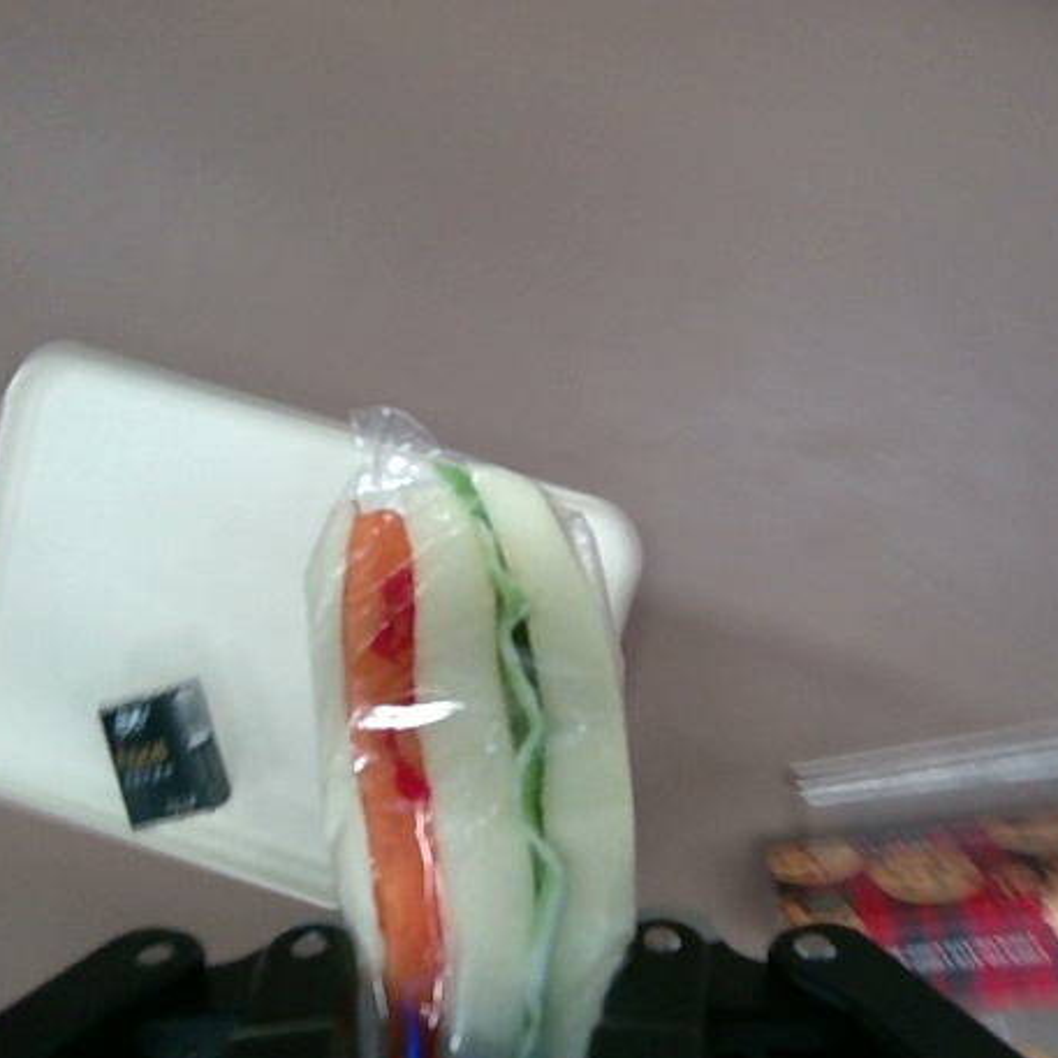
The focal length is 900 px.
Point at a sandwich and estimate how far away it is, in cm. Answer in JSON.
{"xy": [487, 767], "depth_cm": 11.3}
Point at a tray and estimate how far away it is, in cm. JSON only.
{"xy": [130, 545], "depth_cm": 50.6}
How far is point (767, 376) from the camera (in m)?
0.459
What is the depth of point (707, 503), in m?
0.467
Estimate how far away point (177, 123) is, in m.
0.492
